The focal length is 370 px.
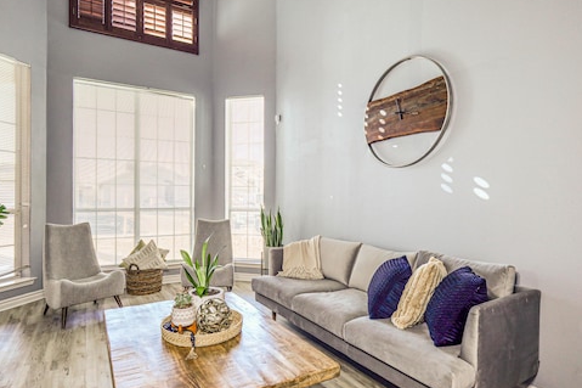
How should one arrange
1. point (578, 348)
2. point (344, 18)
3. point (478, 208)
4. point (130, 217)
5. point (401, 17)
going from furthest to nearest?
point (130, 217), point (344, 18), point (401, 17), point (478, 208), point (578, 348)

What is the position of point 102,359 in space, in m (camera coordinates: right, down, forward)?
(-1.44, 1.26, 2.76)

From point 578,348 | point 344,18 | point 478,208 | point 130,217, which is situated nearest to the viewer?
point 578,348

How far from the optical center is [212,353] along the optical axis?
1885 millimetres

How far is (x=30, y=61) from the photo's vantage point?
4.18 meters

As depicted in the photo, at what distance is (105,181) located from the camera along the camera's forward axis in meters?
4.85

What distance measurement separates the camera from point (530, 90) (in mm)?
2274

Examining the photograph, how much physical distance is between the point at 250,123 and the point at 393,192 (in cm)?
275

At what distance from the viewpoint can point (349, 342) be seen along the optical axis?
2.44m

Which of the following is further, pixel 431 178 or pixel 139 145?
pixel 139 145

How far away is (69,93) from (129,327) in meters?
3.61

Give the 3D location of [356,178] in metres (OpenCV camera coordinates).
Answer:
(0.65, -0.16, 3.70)

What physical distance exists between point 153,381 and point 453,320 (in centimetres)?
155

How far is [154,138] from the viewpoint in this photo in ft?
17.0

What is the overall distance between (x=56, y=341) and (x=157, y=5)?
14.7 ft

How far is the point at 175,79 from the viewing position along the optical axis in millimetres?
5297

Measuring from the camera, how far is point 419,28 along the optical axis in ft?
9.85

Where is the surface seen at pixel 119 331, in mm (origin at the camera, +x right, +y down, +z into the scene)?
(-1032, 827, 2182)

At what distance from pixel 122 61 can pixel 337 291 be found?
4111 millimetres

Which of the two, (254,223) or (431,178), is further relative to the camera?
(254,223)

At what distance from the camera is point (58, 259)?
3.70 metres

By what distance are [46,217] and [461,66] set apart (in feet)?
15.4

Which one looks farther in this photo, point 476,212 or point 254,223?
point 254,223
